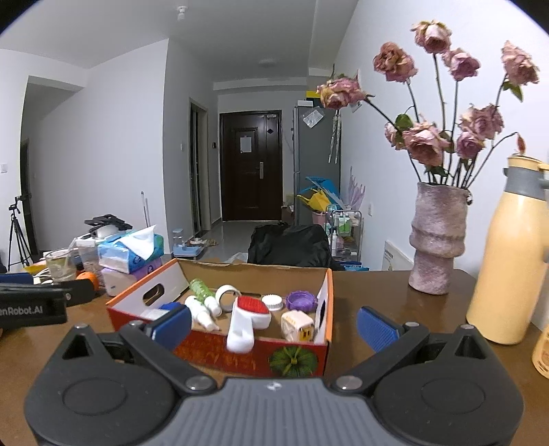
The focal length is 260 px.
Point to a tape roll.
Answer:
[227, 295]

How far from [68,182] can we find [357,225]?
11.690 ft

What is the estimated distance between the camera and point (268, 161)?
4.535 metres

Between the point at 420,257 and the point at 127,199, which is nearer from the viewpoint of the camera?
the point at 420,257

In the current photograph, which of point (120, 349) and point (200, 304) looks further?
point (200, 304)

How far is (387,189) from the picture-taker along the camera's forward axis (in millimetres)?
1447

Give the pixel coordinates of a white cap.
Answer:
(272, 302)

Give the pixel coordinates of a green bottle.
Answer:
(199, 287)

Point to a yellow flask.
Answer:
(504, 260)

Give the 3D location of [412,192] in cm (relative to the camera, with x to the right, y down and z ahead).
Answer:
(67.2, -26.9, 110.3)

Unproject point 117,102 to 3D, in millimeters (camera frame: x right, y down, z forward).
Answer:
(-1888, -1739, 2252)

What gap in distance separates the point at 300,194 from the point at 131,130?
2115 mm

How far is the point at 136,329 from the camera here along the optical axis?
0.081 metres

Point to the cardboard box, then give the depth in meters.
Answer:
[220,349], 0.291 meters

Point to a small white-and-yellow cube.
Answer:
(296, 326)

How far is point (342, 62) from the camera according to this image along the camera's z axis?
226.9 centimetres

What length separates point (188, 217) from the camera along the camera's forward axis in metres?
3.387

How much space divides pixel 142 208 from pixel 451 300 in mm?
2940

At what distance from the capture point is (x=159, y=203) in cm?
261.7

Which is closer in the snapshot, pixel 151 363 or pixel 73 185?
pixel 151 363

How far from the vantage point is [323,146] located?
111.20 inches

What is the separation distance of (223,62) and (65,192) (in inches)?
117.51

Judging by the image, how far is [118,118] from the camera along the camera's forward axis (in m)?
2.312
